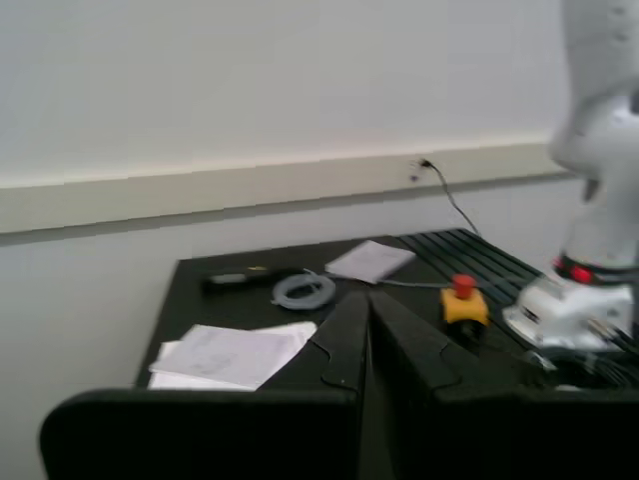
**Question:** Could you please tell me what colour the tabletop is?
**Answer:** The tabletop is black.

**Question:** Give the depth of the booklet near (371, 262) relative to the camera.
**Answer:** 40.9 inches

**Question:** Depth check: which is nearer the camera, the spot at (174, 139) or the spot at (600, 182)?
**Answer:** the spot at (600, 182)

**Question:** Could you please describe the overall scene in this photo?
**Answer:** A dark table stands against a pale wall, with papers, a coiled cable and a few other items lying on it. Part of a white robot arm is mounted on the right, near a push-button box. Dark gripper fingers fill the bottom of the view.

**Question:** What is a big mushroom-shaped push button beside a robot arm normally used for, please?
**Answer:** It is normally used to stop the machine quickly in an emergency.

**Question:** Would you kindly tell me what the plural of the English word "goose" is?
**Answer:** Geese

